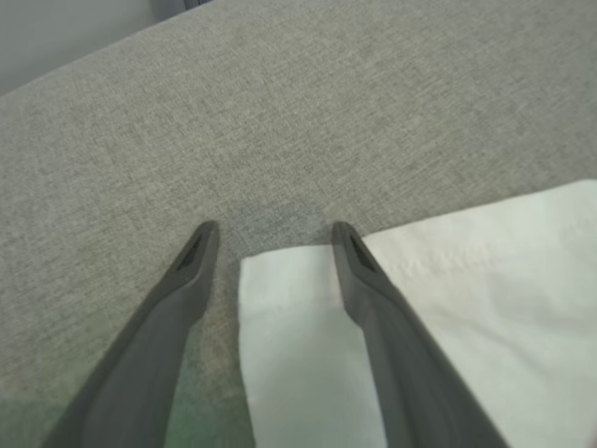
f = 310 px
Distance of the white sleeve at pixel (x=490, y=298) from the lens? Roughly 3.7 in
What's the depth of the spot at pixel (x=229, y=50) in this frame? Roughly 4.3 in
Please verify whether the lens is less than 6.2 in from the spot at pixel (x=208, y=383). Yes
